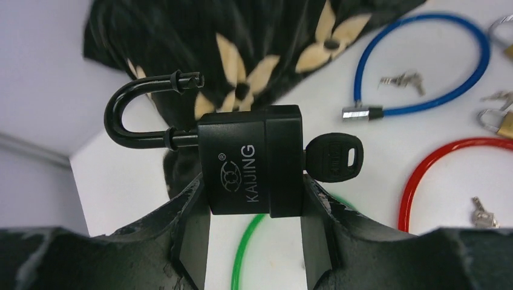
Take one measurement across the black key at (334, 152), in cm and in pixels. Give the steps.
Physical size ~ 2.5 cm
Opposite edges: (334, 133), (334, 182)
Apparent size = 182 - 133 = 49 px
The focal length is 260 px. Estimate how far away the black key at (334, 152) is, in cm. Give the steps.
Depth = focal length * physical size / apparent size = 260 * 2.5 / 49 = 13.3 cm
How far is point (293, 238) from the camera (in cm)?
38.5
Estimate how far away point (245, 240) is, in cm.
40.4
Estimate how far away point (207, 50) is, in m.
0.381
